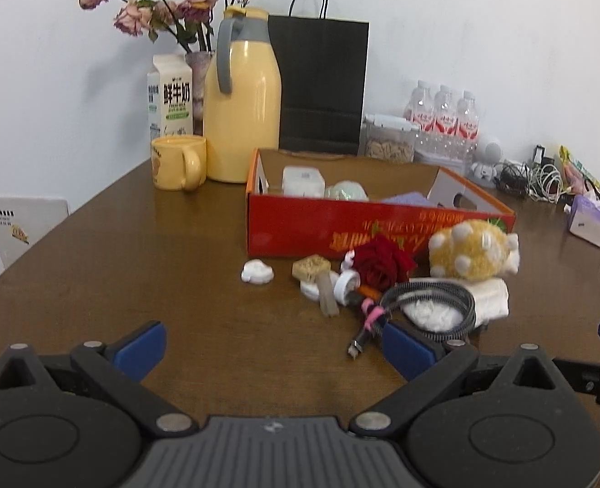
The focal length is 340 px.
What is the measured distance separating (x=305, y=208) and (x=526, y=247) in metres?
0.386

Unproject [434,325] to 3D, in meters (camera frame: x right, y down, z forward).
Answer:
(0.113, 0.068, 0.264)

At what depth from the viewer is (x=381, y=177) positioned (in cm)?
56.3

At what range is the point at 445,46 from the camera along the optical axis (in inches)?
26.94

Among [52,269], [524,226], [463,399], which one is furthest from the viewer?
[524,226]

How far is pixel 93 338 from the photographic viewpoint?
0.227 m

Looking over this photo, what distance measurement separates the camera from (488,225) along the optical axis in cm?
28.0

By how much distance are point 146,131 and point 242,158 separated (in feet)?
1.292

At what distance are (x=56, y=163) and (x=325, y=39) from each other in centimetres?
82.3

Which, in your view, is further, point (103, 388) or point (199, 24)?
point (199, 24)

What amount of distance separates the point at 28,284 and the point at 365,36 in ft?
2.275

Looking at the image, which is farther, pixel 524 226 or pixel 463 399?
pixel 524 226

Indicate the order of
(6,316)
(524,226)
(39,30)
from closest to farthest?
(6,316) → (524,226) → (39,30)

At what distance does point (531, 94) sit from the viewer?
0.722 meters

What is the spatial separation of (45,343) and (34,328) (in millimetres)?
25

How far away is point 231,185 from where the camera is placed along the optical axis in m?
0.567

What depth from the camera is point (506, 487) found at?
1.46 inches

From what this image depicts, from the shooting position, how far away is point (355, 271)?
30.4 cm

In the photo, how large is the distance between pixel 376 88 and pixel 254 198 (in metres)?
0.578

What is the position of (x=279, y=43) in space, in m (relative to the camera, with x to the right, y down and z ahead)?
(-0.035, -0.410, 0.610)

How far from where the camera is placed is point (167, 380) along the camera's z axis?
207 millimetres

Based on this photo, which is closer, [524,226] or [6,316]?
[6,316]

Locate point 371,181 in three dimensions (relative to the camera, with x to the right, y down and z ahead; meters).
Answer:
(0.123, -0.106, 0.566)
